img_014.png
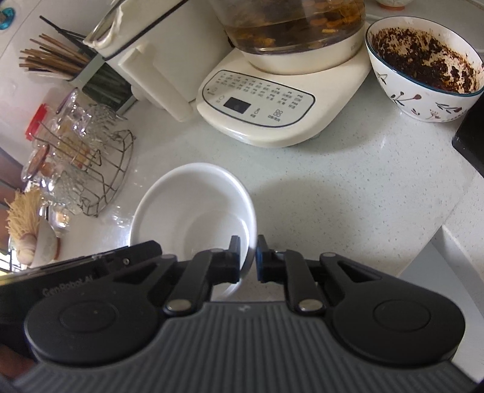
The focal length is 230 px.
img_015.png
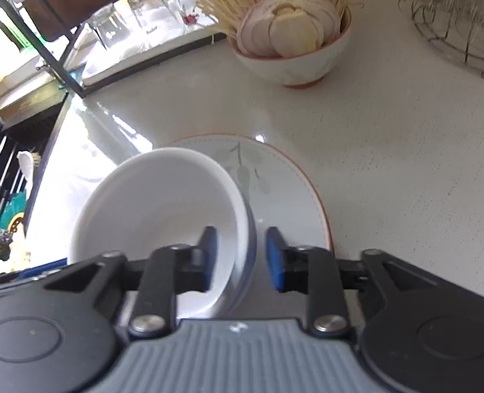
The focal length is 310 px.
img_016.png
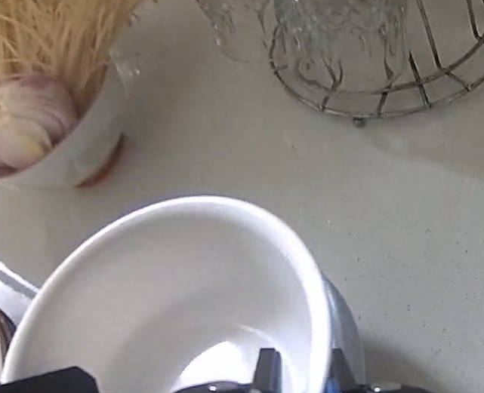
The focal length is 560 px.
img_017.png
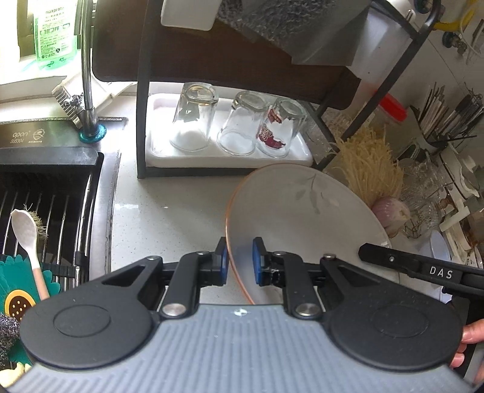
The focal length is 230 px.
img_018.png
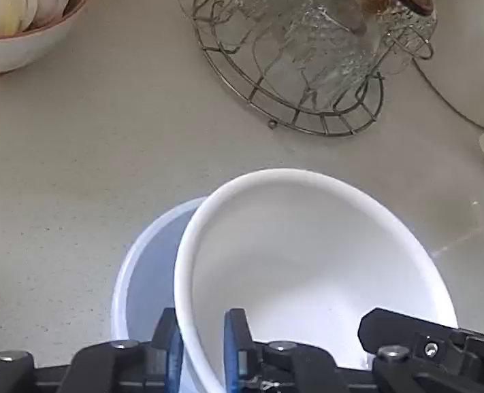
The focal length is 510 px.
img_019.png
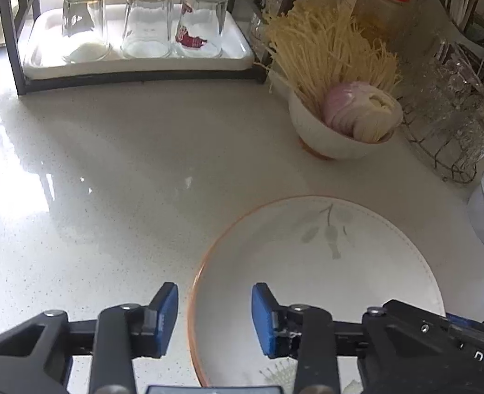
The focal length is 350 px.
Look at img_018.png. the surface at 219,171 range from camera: 31.7 centimeters
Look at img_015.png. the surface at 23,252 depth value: 31.1 centimeters
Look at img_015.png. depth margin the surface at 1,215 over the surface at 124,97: 11.1 centimeters
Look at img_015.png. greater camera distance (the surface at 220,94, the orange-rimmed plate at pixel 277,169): the surface at 220,94
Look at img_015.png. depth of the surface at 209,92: 33.1 centimeters
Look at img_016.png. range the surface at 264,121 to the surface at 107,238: 18.7 centimeters
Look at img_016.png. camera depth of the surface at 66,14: 33.8 centimeters
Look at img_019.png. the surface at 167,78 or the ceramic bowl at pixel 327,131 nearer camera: the ceramic bowl at pixel 327,131
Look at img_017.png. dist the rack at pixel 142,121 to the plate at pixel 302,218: 18.0 centimeters
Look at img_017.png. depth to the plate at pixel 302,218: 21.2 centimeters
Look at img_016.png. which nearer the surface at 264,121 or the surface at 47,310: the surface at 47,310
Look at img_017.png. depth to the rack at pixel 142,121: 19.5 centimeters
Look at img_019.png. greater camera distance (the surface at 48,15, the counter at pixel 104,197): the surface at 48,15
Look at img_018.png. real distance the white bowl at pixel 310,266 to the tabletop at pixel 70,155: 15.4 centimeters
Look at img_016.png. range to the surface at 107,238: 17.7 centimeters
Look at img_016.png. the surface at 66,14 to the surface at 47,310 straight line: 23.0 centimeters
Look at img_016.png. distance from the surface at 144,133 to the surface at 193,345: 23.1 centimeters
